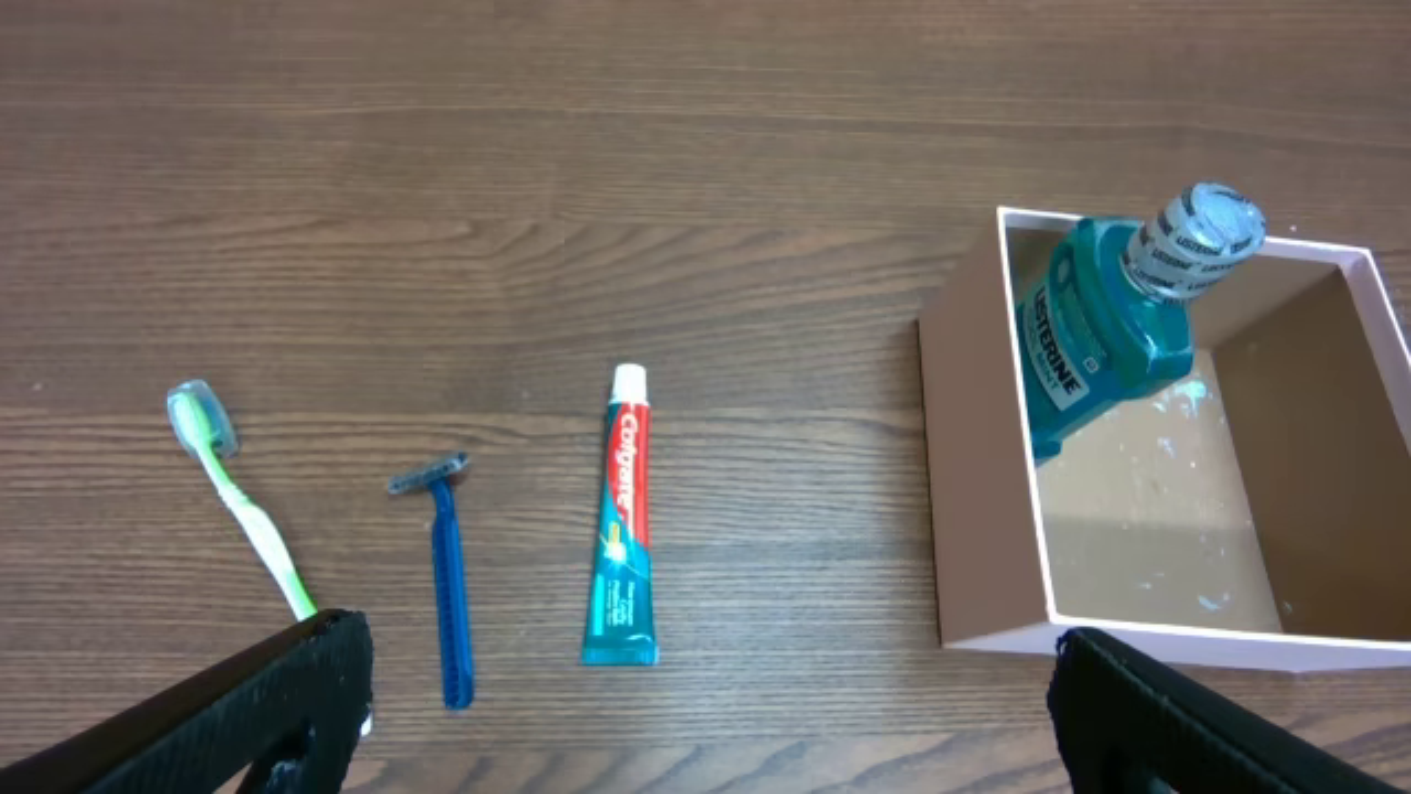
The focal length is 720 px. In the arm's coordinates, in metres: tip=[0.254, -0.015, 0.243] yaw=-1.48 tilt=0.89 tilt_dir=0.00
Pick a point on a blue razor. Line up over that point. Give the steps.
Blue razor: at (428, 477)
Going straight down, the gripper lands at: (645, 703)
Offset right in the picture: about -0.109 m
Offset up in the picture: about 0.100 m
Picture right, in the arm's axes = (cos(yaw), sin(yaw)) = (cos(-1.48), sin(-1.48)) = (0.091, -0.996)
Picture up, in the arm's axes = (-sin(yaw), cos(yaw)) = (0.996, 0.091)
Move = offset right * picture right + offset up * picture up = -0.109 * (0.091, -0.996) + 0.100 * (0.996, 0.091) = (0.090, 0.118) m
New position = tip + move = (0.254, -0.015) + (0.090, 0.118) = (0.344, 0.103) m
Length of the move = sqrt(0.090^2 + 0.118^2) = 0.148 m
Lined up to begin with (within 0.02 m)? 0.148 >= 0.02, so no
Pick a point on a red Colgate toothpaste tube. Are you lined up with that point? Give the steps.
Red Colgate toothpaste tube: at (620, 640)
Going straight down, the gripper lands at: (645, 703)
Offset right in the picture: about -0.013 m
Offset up in the picture: about 0.026 m
Picture right, in the arm's axes = (cos(yaw), sin(yaw)) = (cos(-1.48), sin(-1.48)) = (0.091, -0.996)
Picture up, in the arm's axes = (-sin(yaw), cos(yaw)) = (0.996, 0.091)
Move = offset right * picture right + offset up * picture up = -0.013 * (0.091, -0.996) + 0.026 * (0.996, 0.091) = (0.025, 0.015) m
New position = tip + move = (0.254, -0.015) + (0.025, 0.015) = (0.279, 0.000) m
Length of the move = sqrt(0.025^2 + 0.015^2) = 0.029 m
Lined up (within 0.02 m)? 0.029 >= 0.02, so no
